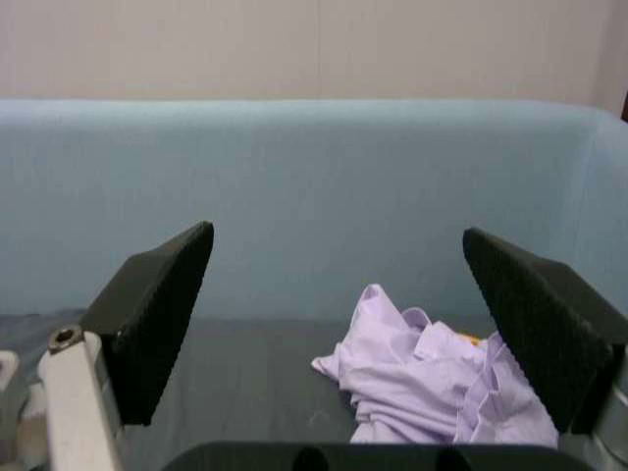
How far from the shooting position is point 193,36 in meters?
0.786

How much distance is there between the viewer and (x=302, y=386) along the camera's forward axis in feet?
1.780

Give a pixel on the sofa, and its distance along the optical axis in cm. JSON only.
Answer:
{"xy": [294, 176], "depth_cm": 71.4}

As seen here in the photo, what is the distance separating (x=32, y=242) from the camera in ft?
2.454

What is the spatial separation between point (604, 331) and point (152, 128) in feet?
2.520

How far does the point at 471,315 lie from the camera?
77.8cm

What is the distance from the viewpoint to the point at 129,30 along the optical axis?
780 millimetres

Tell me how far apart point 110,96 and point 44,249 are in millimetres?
320

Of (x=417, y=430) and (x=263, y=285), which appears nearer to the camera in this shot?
(x=417, y=430)

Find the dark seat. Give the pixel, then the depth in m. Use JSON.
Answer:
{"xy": [245, 383], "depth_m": 0.542}

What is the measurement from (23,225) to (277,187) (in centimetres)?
59.3

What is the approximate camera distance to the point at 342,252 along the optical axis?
2.470ft

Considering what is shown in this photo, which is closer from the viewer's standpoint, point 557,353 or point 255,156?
point 557,353

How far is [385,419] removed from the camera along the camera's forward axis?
430mm

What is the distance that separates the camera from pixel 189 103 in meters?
0.711

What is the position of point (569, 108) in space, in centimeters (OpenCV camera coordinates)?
(56.5, -20.9, 70.1)

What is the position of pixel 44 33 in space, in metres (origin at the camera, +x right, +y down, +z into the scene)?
(-0.648, -0.367, 0.778)

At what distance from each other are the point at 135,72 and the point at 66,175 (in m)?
0.250

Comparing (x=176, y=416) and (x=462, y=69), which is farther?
(x=462, y=69)
